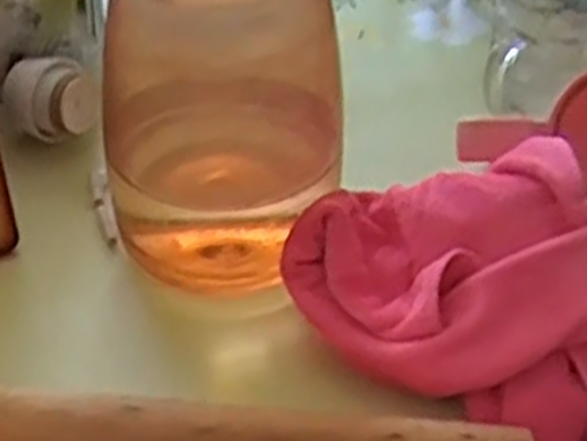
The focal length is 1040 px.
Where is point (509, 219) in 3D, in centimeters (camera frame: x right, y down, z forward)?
(10.4, -0.1, 50.9)

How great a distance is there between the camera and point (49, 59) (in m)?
0.645

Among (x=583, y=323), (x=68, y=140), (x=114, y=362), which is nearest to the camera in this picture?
(x=583, y=323)

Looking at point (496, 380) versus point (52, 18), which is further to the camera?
point (52, 18)

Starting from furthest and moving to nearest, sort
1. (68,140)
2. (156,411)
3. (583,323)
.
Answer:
(68,140), (583,323), (156,411)

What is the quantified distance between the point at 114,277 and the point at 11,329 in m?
0.068

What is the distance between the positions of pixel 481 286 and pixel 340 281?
0.246ft

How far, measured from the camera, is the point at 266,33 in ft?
1.662

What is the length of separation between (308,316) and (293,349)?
18 millimetres

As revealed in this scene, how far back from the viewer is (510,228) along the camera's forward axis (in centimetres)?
50.9

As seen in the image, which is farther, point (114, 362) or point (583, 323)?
point (114, 362)

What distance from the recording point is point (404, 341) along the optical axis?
0.494 m

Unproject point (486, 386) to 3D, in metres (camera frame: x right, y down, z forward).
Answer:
(0.088, 0.076, 0.489)

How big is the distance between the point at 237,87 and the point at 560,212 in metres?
0.175

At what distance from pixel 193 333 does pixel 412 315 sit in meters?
0.120

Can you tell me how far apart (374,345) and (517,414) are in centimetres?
7.2

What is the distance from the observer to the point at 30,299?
1.929ft

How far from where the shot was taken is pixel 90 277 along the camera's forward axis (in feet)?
1.914

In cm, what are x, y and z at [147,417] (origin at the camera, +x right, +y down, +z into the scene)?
(-6.3, 8.5, 44.9)

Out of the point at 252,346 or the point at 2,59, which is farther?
the point at 2,59

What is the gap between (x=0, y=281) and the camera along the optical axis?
590 mm

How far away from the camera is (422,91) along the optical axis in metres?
0.770

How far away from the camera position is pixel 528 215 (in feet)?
1.669
